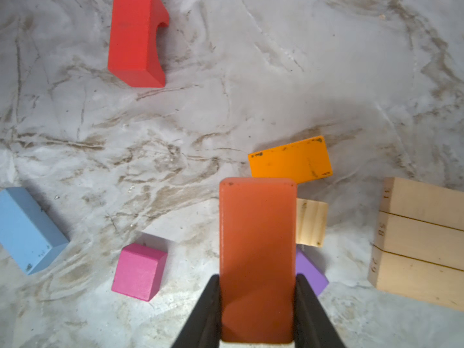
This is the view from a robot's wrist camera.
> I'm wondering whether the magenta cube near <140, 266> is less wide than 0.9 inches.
no
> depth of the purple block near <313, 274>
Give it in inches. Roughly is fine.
6
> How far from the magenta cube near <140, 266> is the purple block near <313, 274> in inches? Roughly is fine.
5
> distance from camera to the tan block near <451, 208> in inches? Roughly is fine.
6
